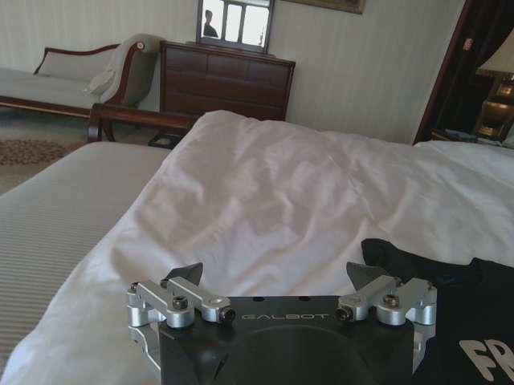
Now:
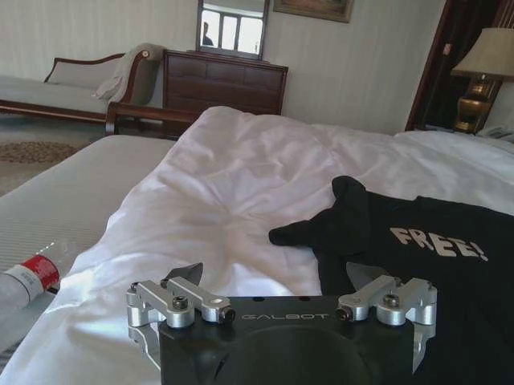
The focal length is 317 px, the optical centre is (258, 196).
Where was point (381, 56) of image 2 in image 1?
[395, 51]
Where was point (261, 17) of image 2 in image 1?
[267, 6]
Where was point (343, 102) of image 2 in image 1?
[353, 100]
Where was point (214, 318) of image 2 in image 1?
moved
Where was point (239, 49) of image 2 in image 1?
[243, 41]
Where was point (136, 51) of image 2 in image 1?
[131, 43]
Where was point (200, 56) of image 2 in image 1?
[200, 48]
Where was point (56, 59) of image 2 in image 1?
[46, 49]
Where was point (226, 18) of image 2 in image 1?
[230, 7]
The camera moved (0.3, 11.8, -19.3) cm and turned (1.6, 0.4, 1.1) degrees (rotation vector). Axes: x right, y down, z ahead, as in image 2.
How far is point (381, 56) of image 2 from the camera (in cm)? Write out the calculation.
Match in image 1: (395, 51)
Lens distortion: small
With the camera's turn undone = (395, 51) rotated by (-1.6, -0.4, -1.1) degrees = (388, 59)
Parallax in x = 388 - 381 = 7 px, too small to triangulate
Depth ≈ 341.3 cm
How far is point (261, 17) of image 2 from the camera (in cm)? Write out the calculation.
Match in image 1: (267, 6)
Lens distortion: small
With the camera's turn undone = (267, 6) rotated by (-1.6, -0.4, -1.1) degrees = (261, 18)
Parallax in y = 18 - 17 = 1 px, too small to triangulate
Depth ≈ 317.8 cm
